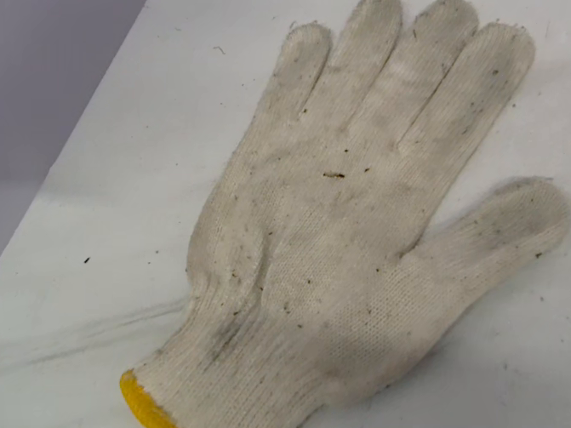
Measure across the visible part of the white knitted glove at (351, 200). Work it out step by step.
Actual span: about 21.7 cm
Opposite edges: (127, 399), (533, 41)
Apparent span = sqrt((533 - 127)^2 + (399 - 41)^2) = 541 px
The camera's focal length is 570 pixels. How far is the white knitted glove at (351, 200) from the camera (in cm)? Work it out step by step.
Distance = focal length * actual span / apparent span = 570 * 21.7 / 541 = 22.9 cm
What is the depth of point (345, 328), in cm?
20.7
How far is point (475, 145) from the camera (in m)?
0.233
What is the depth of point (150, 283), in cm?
26.0
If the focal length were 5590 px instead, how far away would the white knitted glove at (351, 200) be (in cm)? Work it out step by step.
Distance = focal length * actual span / apparent span = 5590 * 21.7 / 541 = 224.2 cm
